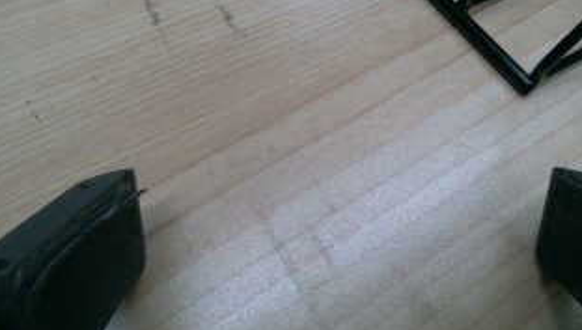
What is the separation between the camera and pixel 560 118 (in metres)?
0.11

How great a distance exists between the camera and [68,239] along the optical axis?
0.06 meters

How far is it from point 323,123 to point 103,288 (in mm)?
68

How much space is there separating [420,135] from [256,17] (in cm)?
6.5

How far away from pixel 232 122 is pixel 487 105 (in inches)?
2.89

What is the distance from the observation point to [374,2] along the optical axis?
0.13 m

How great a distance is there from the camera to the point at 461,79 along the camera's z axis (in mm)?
119

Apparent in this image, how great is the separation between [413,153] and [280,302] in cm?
5.2

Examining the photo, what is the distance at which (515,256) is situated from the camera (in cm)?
9.6

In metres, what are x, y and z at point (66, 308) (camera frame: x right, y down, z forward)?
(-0.035, 0.022, 0.063)

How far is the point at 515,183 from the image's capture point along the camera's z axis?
0.342 ft

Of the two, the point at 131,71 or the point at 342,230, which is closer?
the point at 342,230

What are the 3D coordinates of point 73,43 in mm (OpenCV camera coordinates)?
(-70, -39, 129)

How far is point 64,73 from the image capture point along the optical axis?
12.4 centimetres

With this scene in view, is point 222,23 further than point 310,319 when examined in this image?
Yes

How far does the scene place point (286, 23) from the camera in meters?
0.13

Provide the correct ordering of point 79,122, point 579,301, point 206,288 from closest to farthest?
point 579,301 < point 206,288 < point 79,122

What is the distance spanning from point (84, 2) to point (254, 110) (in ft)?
0.24

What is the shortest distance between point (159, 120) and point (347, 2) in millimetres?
72

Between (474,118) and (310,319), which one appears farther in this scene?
(474,118)

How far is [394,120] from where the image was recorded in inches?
4.48

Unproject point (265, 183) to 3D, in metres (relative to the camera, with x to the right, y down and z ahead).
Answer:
(-0.007, 0.005, 0.107)

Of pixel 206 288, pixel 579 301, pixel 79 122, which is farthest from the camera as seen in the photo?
pixel 79 122
